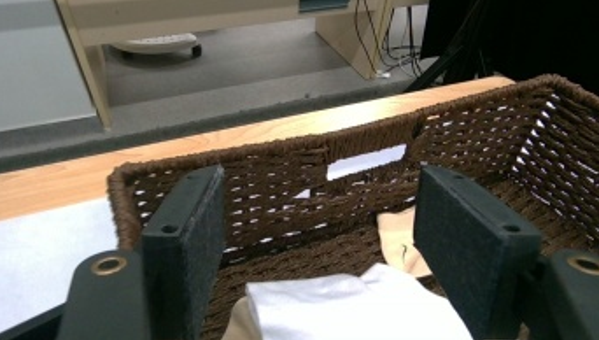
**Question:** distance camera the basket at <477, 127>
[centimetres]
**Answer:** 34.7 centimetres

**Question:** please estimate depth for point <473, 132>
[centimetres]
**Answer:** 34.9 centimetres

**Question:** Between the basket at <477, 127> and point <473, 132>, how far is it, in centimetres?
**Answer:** 0.5 centimetres

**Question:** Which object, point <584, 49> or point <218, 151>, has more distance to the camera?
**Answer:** point <584, 49>

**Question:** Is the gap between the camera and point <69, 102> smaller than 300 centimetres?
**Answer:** yes

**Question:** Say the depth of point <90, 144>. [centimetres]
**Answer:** 136.1 centimetres

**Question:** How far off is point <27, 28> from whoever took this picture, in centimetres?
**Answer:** 111.7 centimetres

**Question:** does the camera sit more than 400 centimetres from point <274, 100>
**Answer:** no

